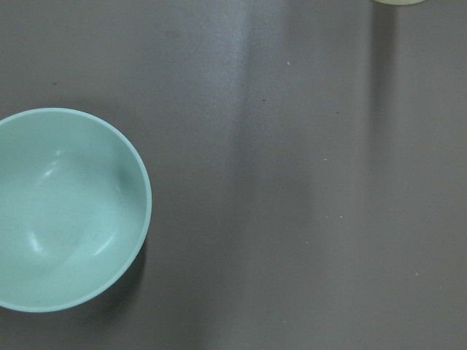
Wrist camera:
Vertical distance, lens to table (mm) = 291
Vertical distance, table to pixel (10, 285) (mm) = 39
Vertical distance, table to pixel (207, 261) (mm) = 0
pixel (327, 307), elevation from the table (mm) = 0
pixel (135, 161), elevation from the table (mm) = 55
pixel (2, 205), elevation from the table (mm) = 20
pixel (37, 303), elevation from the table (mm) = 53
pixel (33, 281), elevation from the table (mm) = 27
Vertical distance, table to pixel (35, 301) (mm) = 51
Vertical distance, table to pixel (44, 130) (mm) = 41
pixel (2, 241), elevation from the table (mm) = 19
